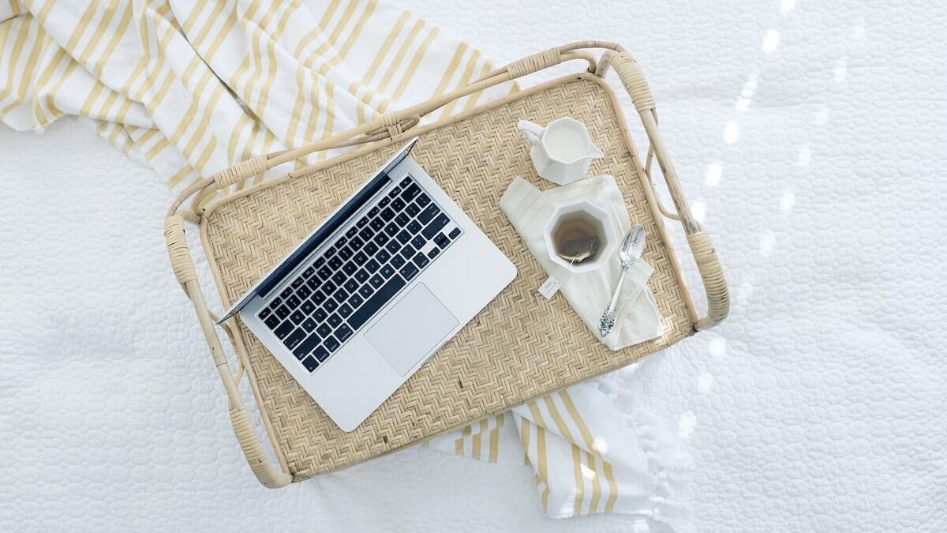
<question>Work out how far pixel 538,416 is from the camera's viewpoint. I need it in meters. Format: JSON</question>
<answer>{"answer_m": 1.47}</answer>
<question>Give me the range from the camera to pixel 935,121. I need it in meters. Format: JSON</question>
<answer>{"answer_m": 1.58}</answer>
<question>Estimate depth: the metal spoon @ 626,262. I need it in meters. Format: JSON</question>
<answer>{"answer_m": 1.28}</answer>
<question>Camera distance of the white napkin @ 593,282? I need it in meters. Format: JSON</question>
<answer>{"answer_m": 1.30}</answer>
